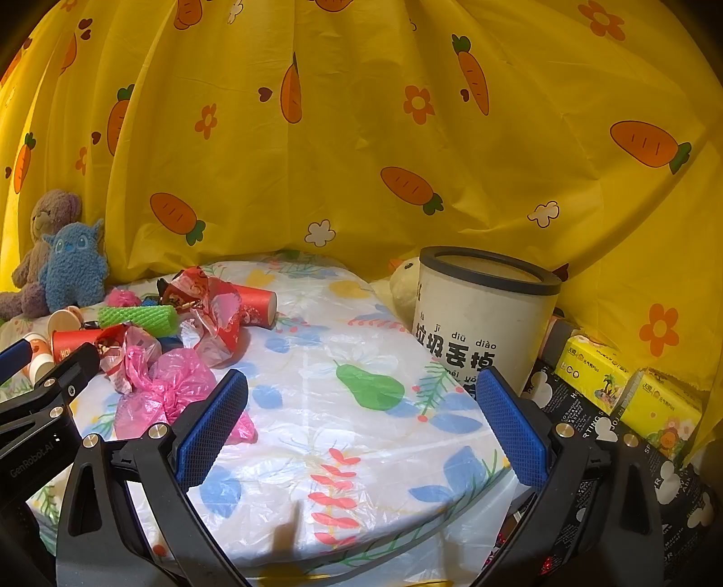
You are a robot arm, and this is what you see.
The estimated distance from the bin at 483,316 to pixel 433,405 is 11.6 cm.
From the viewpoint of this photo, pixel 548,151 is 36.7 cm away.
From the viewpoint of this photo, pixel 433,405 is 26.4 cm away.
